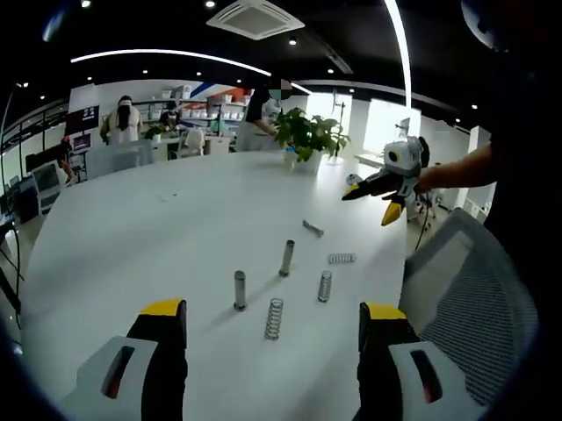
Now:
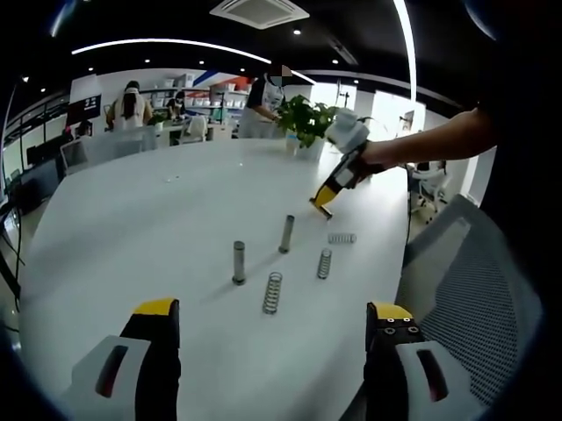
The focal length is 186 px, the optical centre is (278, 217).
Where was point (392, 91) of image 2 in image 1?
[387, 99]
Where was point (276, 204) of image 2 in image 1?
[275, 224]
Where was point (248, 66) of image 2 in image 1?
[244, 77]
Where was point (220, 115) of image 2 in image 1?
[218, 127]
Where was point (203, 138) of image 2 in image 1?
[200, 150]
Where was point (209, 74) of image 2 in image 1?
[206, 85]
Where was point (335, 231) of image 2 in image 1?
[335, 252]
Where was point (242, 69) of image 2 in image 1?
[239, 80]
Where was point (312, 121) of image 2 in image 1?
[309, 134]
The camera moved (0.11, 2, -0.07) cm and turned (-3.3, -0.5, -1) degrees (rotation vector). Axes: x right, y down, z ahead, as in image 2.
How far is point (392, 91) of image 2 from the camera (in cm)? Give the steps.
Same point in image 1: (387, 99)
Lens distortion: too large to triangulate
Depth by eye ≈ 343.4 cm
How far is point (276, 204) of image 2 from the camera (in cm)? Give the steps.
Same point in image 1: (275, 224)
Lens distortion: small
Corrected for the turn = (275, 224) rotated by (3.3, 0.5, 1) degrees = (277, 213)
Shift in y = 213 − 204 = 9 px, too small to triangulate
Depth by eye ≈ 40.8 cm
